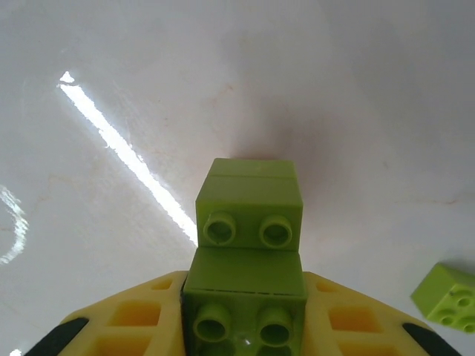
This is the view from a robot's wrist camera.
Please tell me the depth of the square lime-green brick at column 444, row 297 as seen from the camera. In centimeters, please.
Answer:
Close to 17.7 cm.
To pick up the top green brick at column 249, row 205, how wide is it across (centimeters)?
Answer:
Roughly 3.1 cm.
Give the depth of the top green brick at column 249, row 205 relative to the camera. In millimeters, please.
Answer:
84 mm.
